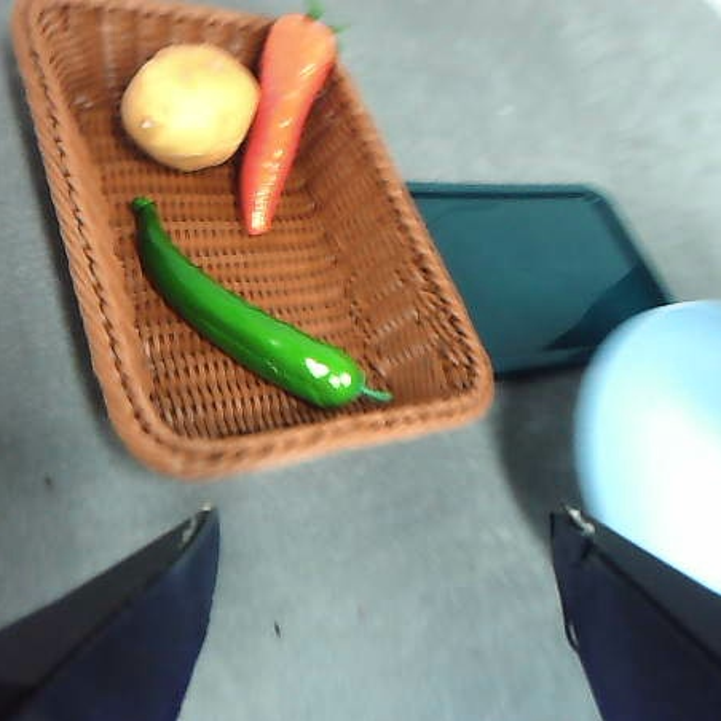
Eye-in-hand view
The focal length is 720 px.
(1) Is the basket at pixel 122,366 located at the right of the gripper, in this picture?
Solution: no
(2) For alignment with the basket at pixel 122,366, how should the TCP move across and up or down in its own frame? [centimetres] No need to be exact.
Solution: 11 centimetres to the left; 3 centimetres down
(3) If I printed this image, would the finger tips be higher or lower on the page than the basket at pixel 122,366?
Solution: lower
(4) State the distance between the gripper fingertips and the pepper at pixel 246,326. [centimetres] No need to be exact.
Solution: 25 centimetres
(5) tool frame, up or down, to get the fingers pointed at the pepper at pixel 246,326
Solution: down
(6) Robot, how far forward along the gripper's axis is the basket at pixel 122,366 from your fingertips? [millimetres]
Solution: 173 millimetres
